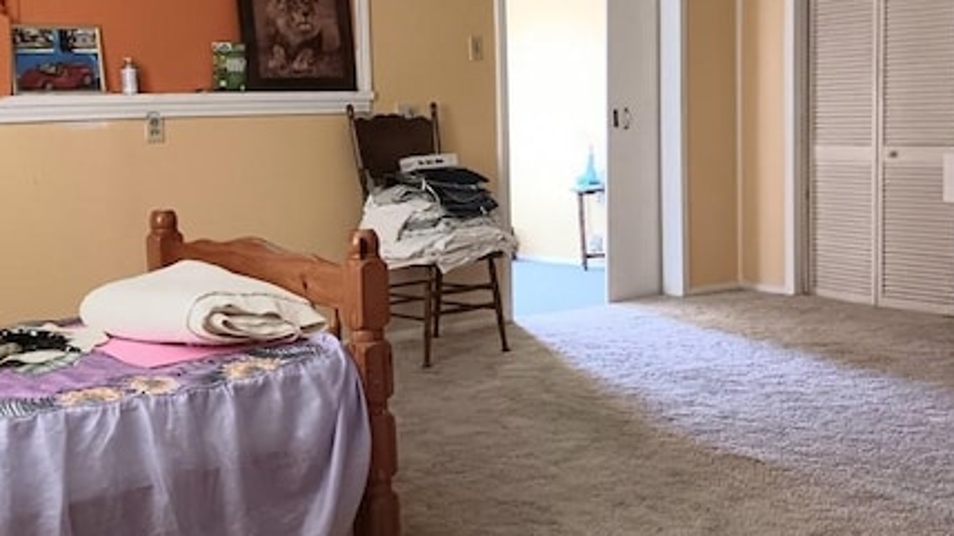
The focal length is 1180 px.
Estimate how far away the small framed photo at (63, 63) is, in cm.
413.7
